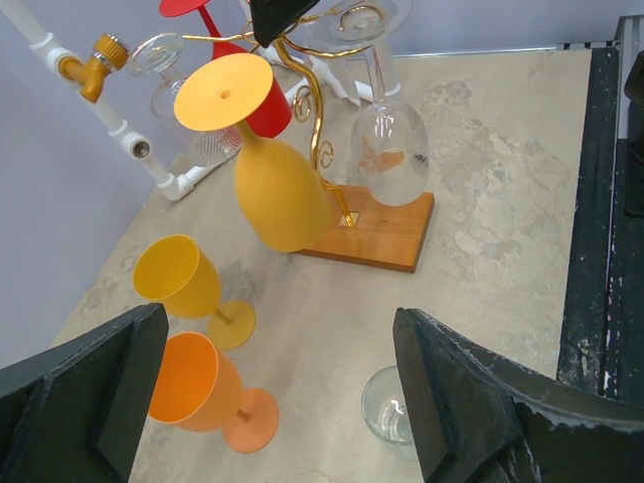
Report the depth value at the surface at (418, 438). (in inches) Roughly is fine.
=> ~5 inches.
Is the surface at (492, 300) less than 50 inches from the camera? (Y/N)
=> Y.
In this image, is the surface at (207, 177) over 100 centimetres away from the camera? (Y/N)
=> N.
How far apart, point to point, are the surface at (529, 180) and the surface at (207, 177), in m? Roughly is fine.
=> ~0.53 metres.
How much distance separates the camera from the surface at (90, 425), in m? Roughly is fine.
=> ~0.09 metres.
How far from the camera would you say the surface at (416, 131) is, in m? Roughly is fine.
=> ~0.39 metres.
